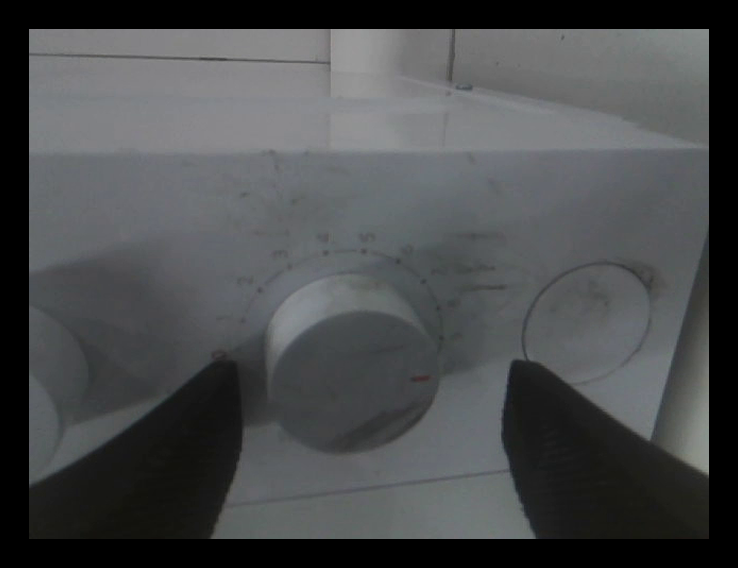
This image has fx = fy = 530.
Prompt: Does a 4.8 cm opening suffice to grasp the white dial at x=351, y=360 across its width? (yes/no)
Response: yes

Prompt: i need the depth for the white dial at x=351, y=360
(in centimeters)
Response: approximately 10.9 cm

